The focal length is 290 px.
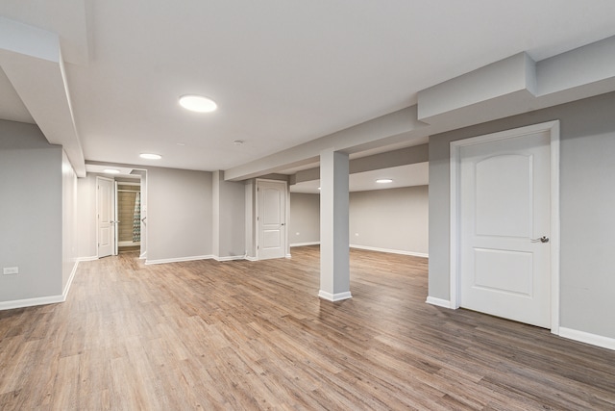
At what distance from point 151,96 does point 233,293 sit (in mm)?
2955

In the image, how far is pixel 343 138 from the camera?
3.87 meters

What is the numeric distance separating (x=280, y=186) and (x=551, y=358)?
6.62m

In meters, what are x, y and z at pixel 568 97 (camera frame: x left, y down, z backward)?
(-2.10, -0.87, -2.30)

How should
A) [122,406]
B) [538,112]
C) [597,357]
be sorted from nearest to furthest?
[122,406] → [597,357] → [538,112]

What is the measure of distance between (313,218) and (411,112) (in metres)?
8.46

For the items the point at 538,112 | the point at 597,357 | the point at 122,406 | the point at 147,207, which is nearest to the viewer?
the point at 122,406

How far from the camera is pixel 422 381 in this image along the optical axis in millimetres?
2076

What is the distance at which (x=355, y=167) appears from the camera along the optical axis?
236 inches

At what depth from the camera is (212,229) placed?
7.83 m

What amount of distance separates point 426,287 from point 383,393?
3.20 metres

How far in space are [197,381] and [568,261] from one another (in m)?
3.39

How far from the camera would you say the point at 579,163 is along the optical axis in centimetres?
263

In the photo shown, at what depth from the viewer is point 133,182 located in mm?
9422

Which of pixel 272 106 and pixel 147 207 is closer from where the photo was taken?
pixel 272 106

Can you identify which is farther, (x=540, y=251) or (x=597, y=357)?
(x=540, y=251)

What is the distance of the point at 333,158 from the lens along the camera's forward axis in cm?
407

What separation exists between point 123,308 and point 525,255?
485 cm

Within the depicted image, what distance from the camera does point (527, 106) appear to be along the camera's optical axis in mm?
2447

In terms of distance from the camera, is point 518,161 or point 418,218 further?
point 418,218

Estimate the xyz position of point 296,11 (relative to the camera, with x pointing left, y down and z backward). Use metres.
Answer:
(0.06, -1.10, -1.62)

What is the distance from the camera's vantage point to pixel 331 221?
4.09m

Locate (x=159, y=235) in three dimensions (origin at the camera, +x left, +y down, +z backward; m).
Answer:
(3.65, 0.73, -7.03)
